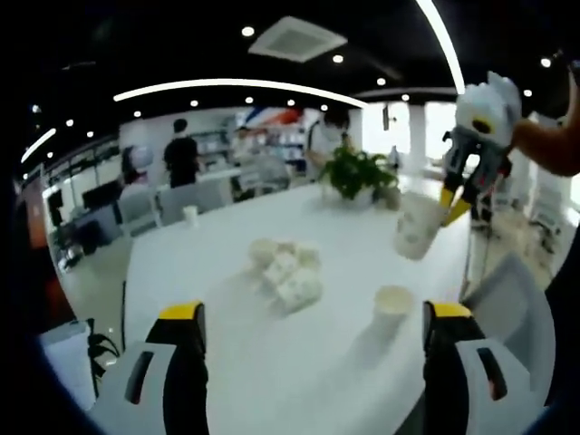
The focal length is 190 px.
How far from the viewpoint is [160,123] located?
319.4 cm

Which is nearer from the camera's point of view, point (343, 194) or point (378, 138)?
point (343, 194)

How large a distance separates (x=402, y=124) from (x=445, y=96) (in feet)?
5.599

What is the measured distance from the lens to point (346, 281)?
457mm

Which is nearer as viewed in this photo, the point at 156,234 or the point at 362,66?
the point at 156,234

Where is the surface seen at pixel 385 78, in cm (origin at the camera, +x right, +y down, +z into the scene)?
(183.5, -347.5, 343.8)

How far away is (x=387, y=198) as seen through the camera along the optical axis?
3.031ft

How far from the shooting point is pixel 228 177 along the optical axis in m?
2.700

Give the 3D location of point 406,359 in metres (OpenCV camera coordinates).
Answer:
(0.166, 0.235, 0.238)

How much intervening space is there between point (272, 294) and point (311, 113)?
698.5cm

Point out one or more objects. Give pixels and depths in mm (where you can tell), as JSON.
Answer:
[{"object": "potted plant", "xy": [355, 172], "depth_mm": 808}, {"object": "square air vent", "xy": [297, 38]}, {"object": "long white table", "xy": [227, 299], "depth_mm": 403}]

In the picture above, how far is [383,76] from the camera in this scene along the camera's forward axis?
3.342 m

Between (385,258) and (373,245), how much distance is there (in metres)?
0.088

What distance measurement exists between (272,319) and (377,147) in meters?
6.336

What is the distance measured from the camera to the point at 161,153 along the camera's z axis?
11.204 feet

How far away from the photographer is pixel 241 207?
108.7 cm

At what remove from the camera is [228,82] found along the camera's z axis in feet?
8.734

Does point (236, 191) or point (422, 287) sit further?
point (236, 191)
